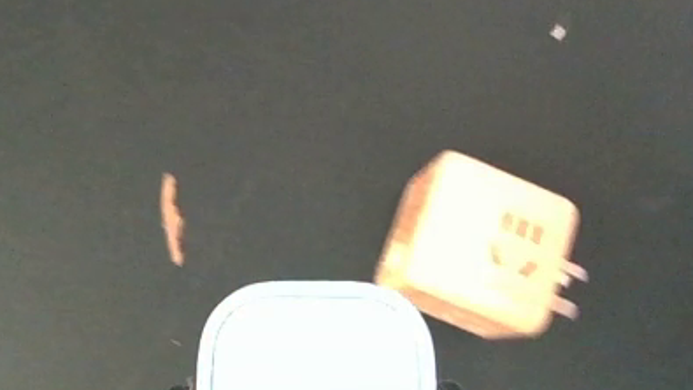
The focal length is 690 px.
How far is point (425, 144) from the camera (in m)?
0.329
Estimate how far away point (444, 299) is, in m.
0.260
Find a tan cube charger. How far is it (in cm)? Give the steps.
Position in the image: (479, 239)
Endpoints: (459, 327), (519, 179)
Span in pixels = √((519 - 459)² + (327 - 179)²) = 160 px
Physical span ≈ 6.4 cm
Depth = focal length · physical span / span in pixels = 690 · 6.4 / 160 = 27.6 cm
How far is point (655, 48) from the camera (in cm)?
36.1
